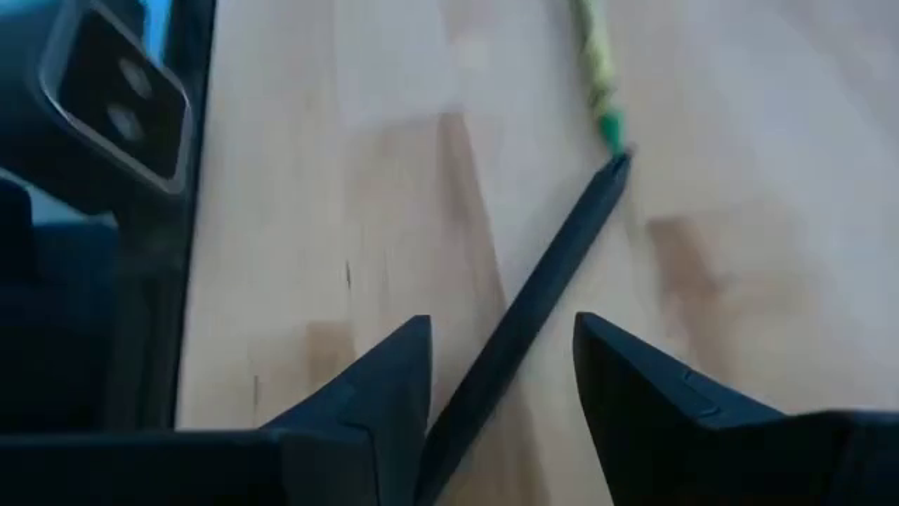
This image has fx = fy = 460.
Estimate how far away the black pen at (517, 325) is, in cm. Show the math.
True span ≈ 1.0 cm
Edges: (503, 316), (535, 337)
Span in the image = √((535 − 503)² + (337 − 316)²) = 38 px
Depth = focal length × true span / span in the image = 460 × 1.0 / 38 = 12.1 cm
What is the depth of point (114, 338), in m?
0.137
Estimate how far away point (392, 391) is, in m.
0.070
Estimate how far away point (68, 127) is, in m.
0.110
